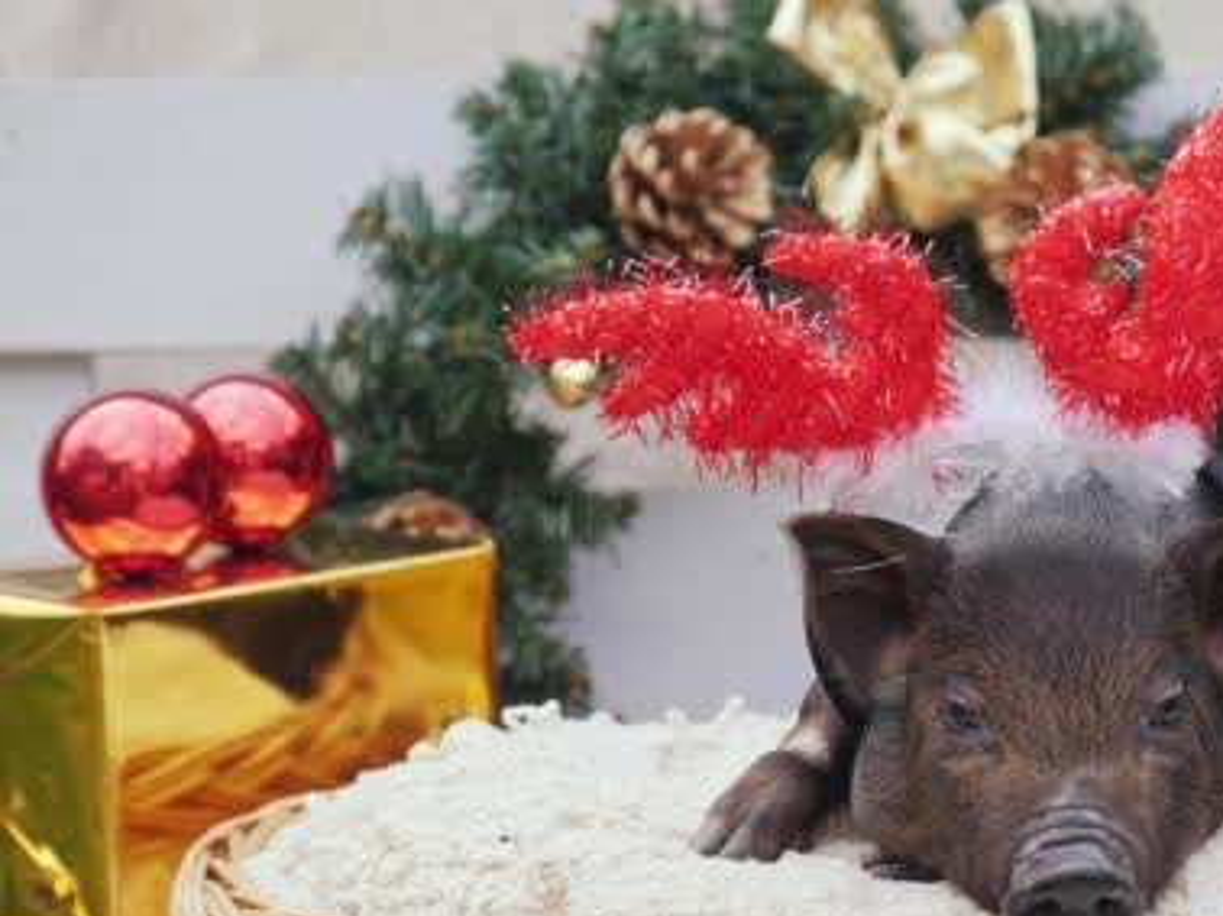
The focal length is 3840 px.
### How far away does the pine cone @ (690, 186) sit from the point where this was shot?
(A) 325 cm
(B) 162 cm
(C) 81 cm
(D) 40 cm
(B) 162 cm

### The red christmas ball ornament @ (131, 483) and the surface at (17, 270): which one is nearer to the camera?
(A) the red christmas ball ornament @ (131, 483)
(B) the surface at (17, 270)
(A) the red christmas ball ornament @ (131, 483)

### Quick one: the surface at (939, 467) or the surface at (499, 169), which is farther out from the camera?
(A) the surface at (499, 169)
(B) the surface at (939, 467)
(A) the surface at (499, 169)

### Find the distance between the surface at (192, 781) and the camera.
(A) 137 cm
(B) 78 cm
(A) 137 cm

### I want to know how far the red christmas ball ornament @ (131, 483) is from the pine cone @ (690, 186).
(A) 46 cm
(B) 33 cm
(B) 33 cm

